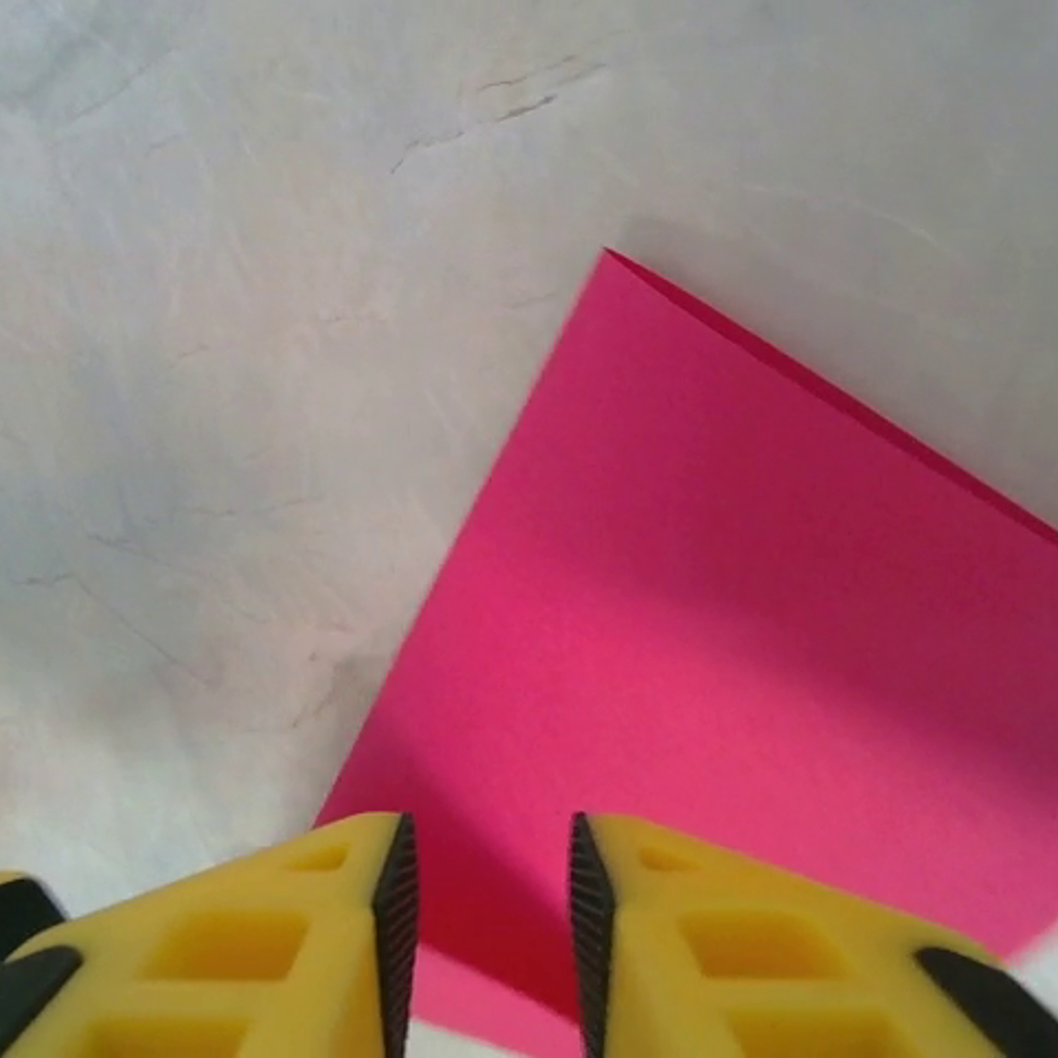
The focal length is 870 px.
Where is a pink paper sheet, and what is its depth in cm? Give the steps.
Position in the image: (724, 611)
Endpoints: (432, 589), (1056, 914)
Apparent span = √((1056 − 432)² + (914 − 589)²) = 704 px
True span ≈ 9.8 cm
Distance from the camera = focal length × true span / apparent span = 870 × 9.8 / 704 = 12.1 cm
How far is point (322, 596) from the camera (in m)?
0.173
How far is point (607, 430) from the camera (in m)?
0.126
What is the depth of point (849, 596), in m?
0.109
